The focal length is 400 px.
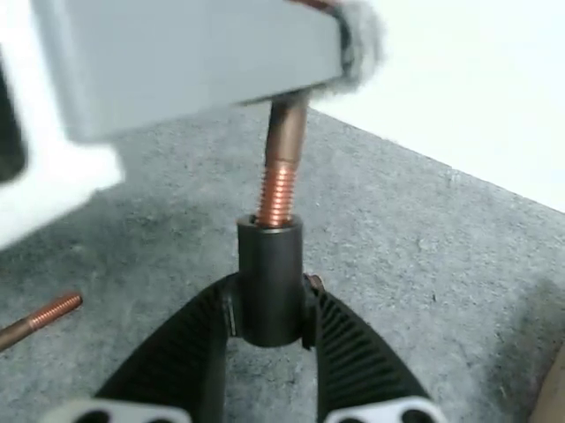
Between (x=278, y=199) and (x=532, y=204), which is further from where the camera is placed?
(x=532, y=204)

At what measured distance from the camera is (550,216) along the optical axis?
39.7 cm

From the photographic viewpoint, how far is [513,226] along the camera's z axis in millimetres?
373

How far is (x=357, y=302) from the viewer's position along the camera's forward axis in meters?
0.27

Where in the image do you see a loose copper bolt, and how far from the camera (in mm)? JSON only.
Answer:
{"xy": [40, 320], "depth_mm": 221}

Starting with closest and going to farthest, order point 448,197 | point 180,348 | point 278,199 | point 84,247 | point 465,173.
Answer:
point 180,348 < point 278,199 < point 84,247 < point 448,197 < point 465,173

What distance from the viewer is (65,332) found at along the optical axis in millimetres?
223

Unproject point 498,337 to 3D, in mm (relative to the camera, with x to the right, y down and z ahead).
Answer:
(137, 83, 266)

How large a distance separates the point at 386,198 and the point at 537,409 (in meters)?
0.21

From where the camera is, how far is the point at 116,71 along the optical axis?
59mm

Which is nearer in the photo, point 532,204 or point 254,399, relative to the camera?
point 254,399

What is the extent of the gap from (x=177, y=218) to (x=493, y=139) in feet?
1.07

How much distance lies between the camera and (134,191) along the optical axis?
0.33 metres

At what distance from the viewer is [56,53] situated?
0.05 m

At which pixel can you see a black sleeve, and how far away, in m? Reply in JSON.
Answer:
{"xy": [269, 282], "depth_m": 0.112}

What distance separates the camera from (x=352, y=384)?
0.277ft

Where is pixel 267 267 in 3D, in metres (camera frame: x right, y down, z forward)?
(-0.007, 0.016, 0.112)

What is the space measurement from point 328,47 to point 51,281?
0.756 ft
